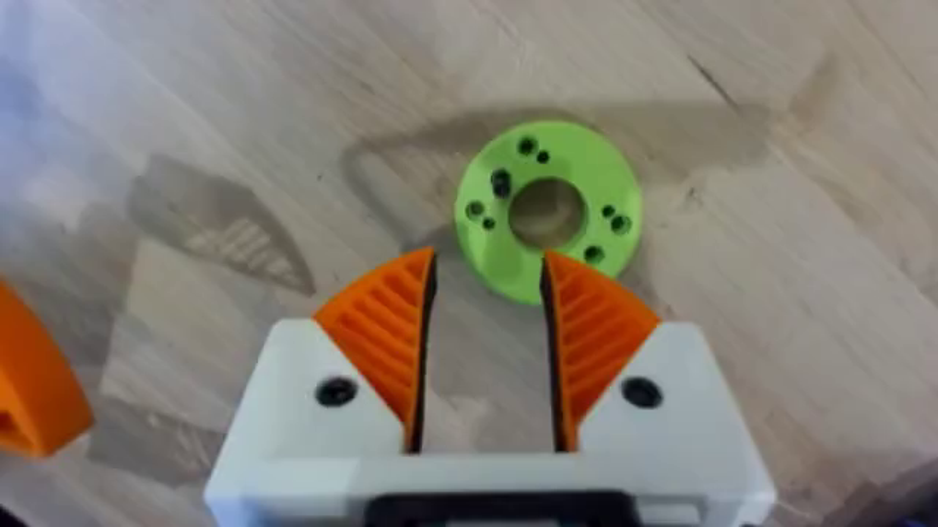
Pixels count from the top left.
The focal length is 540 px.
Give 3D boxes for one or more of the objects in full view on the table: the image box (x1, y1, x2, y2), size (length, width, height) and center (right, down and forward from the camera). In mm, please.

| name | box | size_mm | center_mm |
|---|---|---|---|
| green ring | [454, 122, 642, 304] | [86, 80, 21] | [37, -27, 263] |

